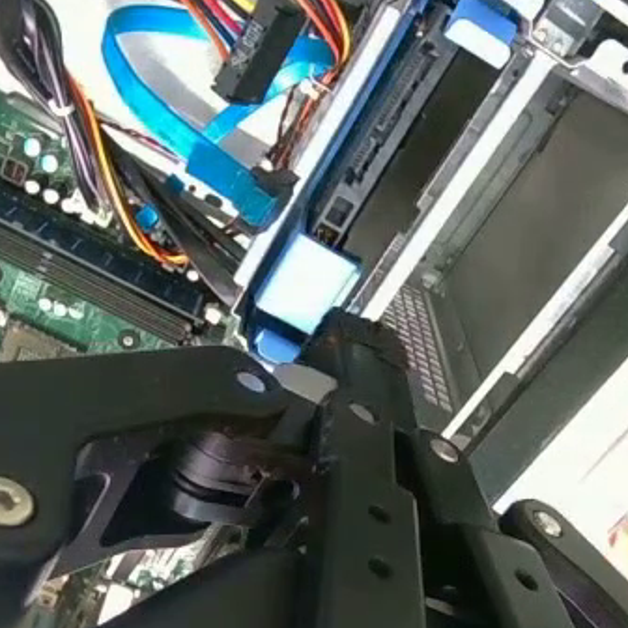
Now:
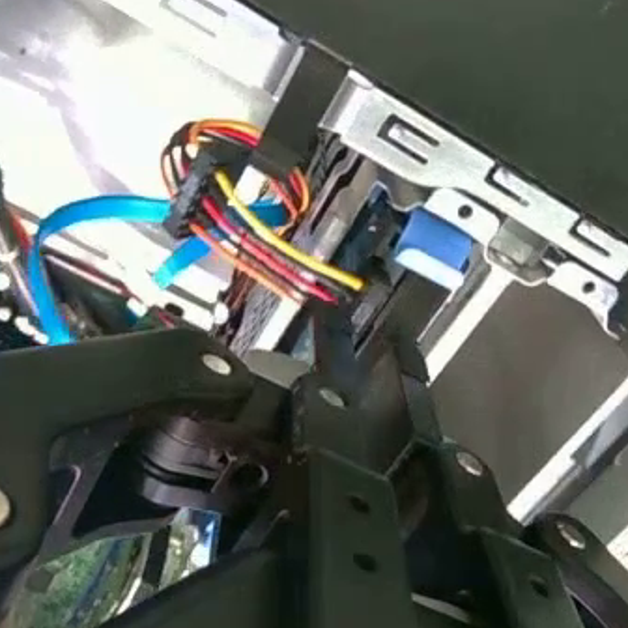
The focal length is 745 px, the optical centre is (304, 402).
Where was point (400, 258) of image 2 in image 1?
[451, 34]
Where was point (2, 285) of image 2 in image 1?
[51, 167]
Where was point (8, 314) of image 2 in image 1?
[55, 197]
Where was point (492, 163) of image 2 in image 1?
out of view
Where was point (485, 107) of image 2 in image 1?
out of view
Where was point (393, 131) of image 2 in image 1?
out of view
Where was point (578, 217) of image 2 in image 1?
out of view
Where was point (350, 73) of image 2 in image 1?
out of view
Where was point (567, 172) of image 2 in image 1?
out of view
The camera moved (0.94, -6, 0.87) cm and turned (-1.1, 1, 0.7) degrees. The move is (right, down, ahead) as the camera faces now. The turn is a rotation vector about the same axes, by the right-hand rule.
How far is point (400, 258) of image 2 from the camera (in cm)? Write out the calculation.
Same point in image 1: (451, 34)
Lens distortion: small
With the camera's turn undone = (451, 34) rotated by (1.1, -1, -0.7) degrees = (434, 16)
Shift in y = 16 - 258 = -242 px
Pixels from centre = 16 - 402 = -386 px
Depth = (focal length × move down - pixels from centre × move ahead) / shift = (745 × (-6) - (-386) × 0.87) / (-242) = (-4470 - (-335.82)) / (-242) = -4134.18 / (-242) = 17.1 cm
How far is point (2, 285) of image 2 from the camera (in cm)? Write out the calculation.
Same point in image 1: (51, 167)
Lens distortion: small
With the camera's turn undone = (51, 167) rotated by (1.1, -1, -0.7) degrees = (32, 153)
Shift in y = 153 - 285 = -132 px
Pixels from centre = 153 - 402 = -249 px
Depth = (focal length × move down - pixels from centre × move ahead) / shift = (745 × (-6) - (-249) × 0.87) / (-132) = (-4470 - (-216.63)) / (-132) = -4253.37 / (-132) = 32.2 cm
